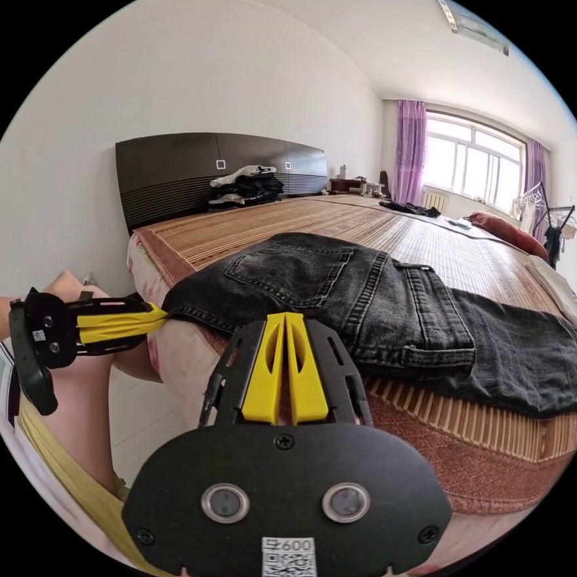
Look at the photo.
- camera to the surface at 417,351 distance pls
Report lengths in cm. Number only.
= 18.8
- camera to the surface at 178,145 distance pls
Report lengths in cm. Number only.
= 119.6
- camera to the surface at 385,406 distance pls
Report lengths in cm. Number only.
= 17.9
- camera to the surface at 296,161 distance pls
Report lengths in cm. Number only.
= 223.1
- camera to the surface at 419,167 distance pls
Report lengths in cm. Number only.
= 329.8
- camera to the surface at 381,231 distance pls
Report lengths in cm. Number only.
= 77.9
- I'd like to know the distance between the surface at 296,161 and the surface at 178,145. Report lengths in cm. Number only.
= 157.1
